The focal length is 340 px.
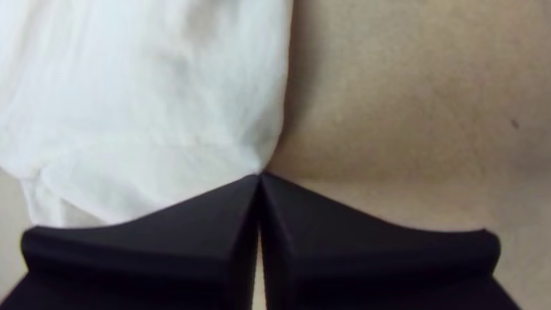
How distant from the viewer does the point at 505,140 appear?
0.093 metres

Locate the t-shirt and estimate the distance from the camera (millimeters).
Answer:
(124,34), 127 millimeters

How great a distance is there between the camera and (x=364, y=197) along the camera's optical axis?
114 mm

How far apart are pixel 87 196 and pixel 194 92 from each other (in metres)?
0.083

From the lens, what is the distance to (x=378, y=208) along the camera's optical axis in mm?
114

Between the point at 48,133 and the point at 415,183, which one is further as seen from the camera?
the point at 48,133

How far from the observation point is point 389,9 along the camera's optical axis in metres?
0.095

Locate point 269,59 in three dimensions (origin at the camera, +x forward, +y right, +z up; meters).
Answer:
(0.109, -0.002, 0.031)

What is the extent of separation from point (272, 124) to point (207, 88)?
26 mm

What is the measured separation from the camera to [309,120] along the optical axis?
4.45 inches

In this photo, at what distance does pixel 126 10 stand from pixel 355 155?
0.358 ft

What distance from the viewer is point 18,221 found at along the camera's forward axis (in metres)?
0.210

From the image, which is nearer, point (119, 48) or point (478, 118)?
point (478, 118)

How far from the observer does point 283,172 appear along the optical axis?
120 millimetres

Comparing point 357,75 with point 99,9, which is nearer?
point 357,75

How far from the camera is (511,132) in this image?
9.2 cm

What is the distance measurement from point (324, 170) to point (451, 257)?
0.077 meters

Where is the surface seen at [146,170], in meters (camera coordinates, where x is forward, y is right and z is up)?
(0.135, -0.053, -0.008)
